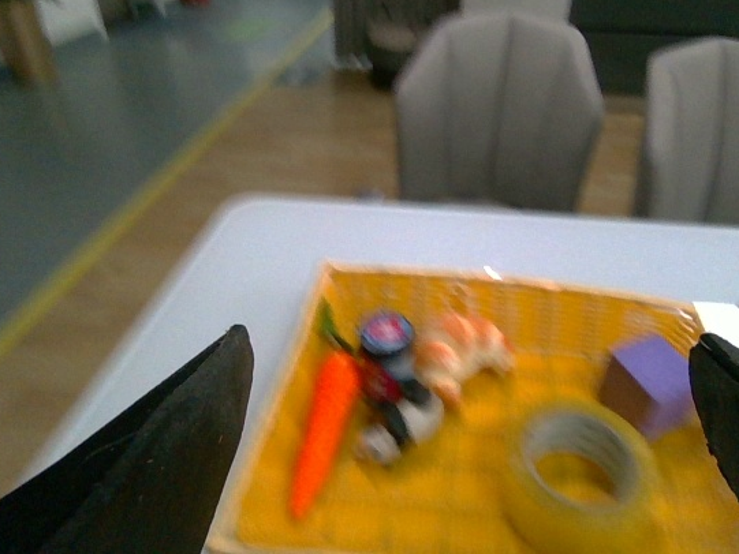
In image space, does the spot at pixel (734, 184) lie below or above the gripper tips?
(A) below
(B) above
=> B
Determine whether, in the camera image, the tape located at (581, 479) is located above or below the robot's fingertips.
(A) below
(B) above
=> A
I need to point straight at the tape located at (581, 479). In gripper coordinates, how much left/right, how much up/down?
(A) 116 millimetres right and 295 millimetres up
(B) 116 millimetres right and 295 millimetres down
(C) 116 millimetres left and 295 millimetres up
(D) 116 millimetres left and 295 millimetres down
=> B
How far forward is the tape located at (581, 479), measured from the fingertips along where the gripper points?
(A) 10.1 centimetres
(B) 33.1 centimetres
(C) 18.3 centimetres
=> C
